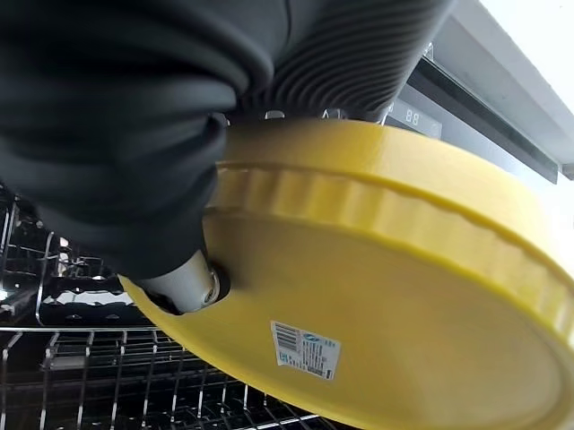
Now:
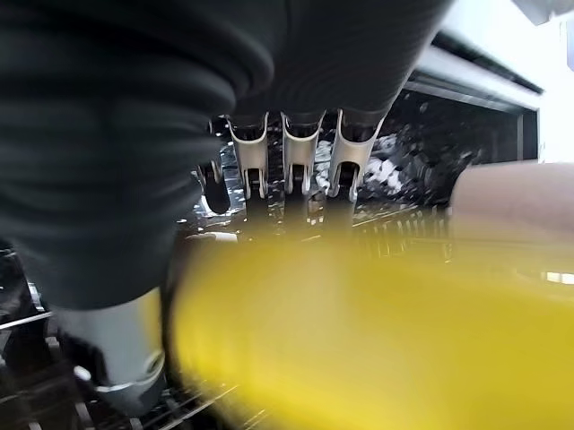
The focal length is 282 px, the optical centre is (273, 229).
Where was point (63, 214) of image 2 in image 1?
on the gripper
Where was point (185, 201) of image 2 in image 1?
on the gripper
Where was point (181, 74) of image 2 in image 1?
on the gripper
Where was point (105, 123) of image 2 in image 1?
on the gripper
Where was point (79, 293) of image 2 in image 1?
on the gripper
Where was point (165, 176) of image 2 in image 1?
on the gripper
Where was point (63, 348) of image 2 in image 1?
on the gripper
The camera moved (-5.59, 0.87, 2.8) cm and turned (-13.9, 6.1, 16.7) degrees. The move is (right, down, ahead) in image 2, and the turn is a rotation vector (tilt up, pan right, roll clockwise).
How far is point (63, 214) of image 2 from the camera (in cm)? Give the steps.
In image 1: it moves with the camera, so can't triangulate
Depth by eye ≈ 5.1 cm
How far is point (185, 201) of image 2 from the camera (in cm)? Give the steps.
In image 1: it moves with the camera, so can't triangulate
Depth by eye ≈ 6.4 cm
